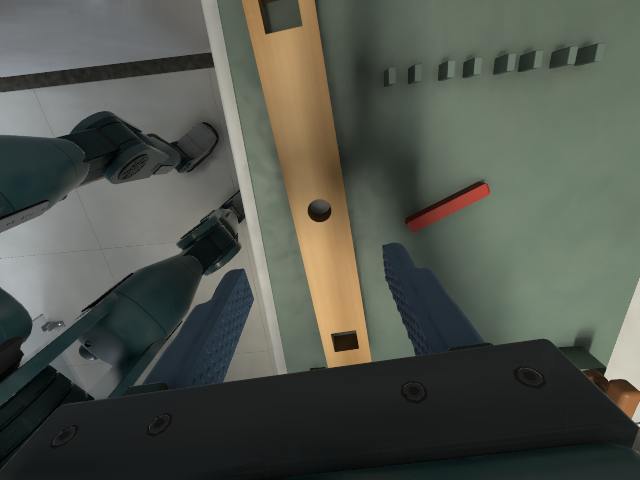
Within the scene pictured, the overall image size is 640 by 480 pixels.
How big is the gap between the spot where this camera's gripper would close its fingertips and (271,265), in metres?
0.165

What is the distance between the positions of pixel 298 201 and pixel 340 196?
37 millimetres

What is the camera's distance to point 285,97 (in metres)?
0.224

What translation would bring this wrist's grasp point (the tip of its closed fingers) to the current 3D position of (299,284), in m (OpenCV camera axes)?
(-0.020, 0.032, 0.165)

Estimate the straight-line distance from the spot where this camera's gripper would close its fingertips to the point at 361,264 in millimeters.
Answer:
163

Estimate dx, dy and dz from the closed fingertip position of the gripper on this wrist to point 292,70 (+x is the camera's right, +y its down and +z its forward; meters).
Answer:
(-0.018, -0.145, 0.065)

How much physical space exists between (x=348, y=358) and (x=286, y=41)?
0.999ft

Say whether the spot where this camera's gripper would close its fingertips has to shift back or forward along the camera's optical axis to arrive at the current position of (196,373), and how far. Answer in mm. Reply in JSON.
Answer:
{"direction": "back", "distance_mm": 60}

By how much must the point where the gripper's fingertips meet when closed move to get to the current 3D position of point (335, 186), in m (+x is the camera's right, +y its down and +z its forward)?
(0.016, -0.064, 0.098)

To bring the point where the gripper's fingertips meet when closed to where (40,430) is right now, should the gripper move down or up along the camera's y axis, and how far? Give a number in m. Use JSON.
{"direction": "down", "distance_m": 0.024}

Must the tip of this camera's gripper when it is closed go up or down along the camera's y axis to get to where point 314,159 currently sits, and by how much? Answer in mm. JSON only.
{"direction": "up", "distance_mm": 85}

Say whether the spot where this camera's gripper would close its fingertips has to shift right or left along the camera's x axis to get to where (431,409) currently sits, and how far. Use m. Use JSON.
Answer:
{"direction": "right", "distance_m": 0.022}

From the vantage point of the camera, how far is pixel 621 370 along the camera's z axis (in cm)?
37.2

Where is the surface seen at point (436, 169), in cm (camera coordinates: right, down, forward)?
(10.9, -6.6, 26.9)

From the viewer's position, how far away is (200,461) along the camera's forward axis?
4.9 centimetres

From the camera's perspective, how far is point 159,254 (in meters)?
1.200

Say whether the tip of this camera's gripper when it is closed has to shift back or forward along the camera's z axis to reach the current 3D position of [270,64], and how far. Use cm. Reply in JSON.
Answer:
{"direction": "forward", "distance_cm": 6.4}

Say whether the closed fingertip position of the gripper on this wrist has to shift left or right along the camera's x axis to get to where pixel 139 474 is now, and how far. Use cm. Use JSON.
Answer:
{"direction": "left", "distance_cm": 2.8}

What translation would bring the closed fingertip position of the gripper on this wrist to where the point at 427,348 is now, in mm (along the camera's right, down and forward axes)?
(33, 14, -69)

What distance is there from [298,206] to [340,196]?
38 mm
